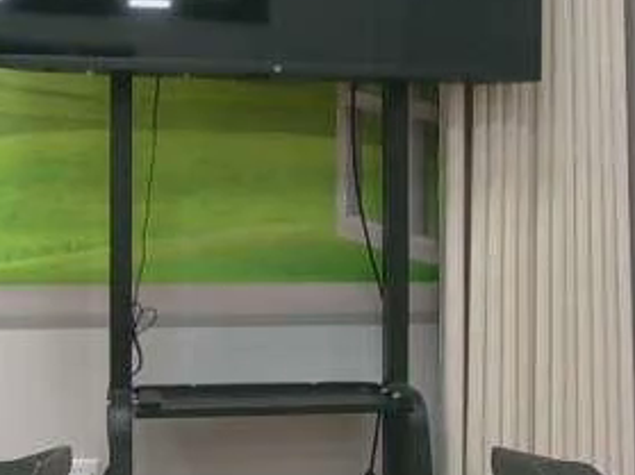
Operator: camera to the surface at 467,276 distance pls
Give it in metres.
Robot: Depth: 1.713 metres.
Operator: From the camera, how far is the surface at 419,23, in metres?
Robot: 1.584 metres or so.
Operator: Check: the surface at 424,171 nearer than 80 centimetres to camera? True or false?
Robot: false
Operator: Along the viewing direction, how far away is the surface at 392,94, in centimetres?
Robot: About 169.6 centimetres from the camera.
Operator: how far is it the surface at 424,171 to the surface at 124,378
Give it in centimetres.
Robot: Somewhere around 72.7 centimetres.
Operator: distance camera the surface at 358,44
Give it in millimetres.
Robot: Around 1561 millimetres.
